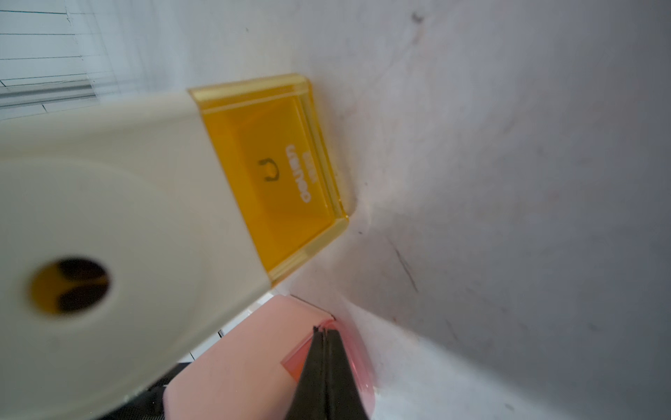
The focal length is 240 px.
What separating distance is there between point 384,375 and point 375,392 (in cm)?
2.3

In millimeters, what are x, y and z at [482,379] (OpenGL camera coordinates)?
(46, -47, -70)

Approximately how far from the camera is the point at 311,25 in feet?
0.20

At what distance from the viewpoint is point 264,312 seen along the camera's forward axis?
0.14 metres

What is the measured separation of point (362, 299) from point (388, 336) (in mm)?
17

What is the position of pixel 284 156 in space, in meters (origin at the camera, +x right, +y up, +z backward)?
(-0.011, 0.013, -0.063)

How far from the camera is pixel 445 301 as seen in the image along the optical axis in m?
0.07

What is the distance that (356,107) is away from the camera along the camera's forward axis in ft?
0.21

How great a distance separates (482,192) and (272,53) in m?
0.07

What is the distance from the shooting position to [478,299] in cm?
6.1

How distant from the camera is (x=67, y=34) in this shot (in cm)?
42.8

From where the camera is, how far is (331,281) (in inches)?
4.39

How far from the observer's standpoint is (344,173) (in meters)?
0.08

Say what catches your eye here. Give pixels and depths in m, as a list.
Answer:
- translucent red-pink tray (359, 363): 0.121 m

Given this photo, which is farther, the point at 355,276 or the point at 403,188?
the point at 355,276

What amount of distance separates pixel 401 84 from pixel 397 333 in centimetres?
8.1

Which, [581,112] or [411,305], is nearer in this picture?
[581,112]

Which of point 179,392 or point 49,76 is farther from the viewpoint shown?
point 49,76
